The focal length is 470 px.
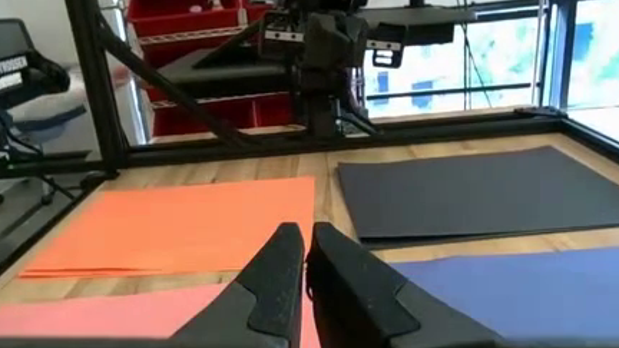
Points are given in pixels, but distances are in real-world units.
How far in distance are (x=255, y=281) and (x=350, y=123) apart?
0.726 metres

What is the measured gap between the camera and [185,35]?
2.165 meters

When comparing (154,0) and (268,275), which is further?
(154,0)

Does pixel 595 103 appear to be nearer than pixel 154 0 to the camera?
No

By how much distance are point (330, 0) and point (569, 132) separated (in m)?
0.426

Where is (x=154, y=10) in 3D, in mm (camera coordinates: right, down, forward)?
(-764, -802, 2200)

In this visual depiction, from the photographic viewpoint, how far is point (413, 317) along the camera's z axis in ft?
0.214

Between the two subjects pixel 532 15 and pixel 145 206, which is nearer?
pixel 145 206

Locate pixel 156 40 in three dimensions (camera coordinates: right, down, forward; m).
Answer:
(-0.724, -0.631, 2.129)

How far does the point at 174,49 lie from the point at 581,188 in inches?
77.72

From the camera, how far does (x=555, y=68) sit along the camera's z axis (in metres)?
3.719

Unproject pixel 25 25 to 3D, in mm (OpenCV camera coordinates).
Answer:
(-1558, -817, 2377)

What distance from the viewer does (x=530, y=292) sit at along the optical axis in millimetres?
389

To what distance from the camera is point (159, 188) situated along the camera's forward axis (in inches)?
25.88

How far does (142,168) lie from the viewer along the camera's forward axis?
74.7 centimetres

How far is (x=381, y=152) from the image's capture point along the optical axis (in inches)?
28.87

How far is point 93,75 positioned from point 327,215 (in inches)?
16.94

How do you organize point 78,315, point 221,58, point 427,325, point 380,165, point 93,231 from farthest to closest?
point 221,58 → point 380,165 → point 93,231 → point 78,315 → point 427,325

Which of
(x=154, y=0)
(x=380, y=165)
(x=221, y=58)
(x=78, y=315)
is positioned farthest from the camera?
(x=154, y=0)

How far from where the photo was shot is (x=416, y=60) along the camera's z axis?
3413 mm

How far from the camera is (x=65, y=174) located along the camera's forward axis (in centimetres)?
76.0

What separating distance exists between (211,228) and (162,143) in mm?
334

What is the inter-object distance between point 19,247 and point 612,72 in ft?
13.690
